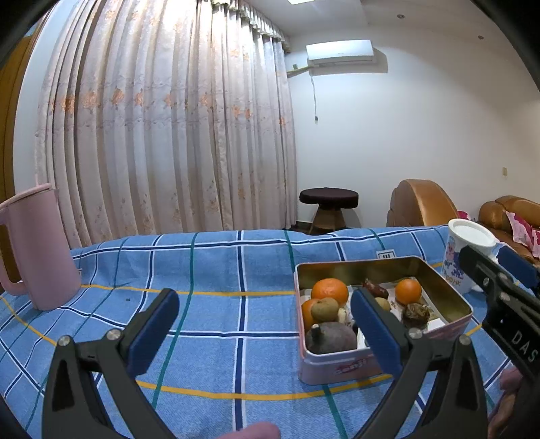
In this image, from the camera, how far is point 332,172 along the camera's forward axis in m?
2.304

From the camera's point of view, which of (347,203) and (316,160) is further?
(316,160)

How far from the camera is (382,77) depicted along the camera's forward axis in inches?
62.26

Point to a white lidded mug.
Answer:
[454, 259]

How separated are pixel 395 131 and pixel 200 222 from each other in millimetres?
2221

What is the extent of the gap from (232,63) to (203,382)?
193.8 centimetres

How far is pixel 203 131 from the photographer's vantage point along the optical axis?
46.52 inches

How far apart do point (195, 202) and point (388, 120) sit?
2.179 meters

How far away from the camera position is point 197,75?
103.9 cm

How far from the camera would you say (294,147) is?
2.328m

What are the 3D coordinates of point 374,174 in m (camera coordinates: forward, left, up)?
(2.080, -1.273, 0.648)

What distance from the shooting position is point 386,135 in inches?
72.72

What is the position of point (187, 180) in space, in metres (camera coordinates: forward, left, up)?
(1.203, 0.477, 0.313)

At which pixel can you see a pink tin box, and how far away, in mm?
[341, 366], 135 mm

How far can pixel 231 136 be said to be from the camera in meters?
1.464

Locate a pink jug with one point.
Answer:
(37,250)

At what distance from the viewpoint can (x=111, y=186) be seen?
808 millimetres

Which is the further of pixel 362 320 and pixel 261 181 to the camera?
pixel 261 181

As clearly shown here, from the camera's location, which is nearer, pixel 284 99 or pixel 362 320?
pixel 362 320

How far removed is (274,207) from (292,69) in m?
1.796
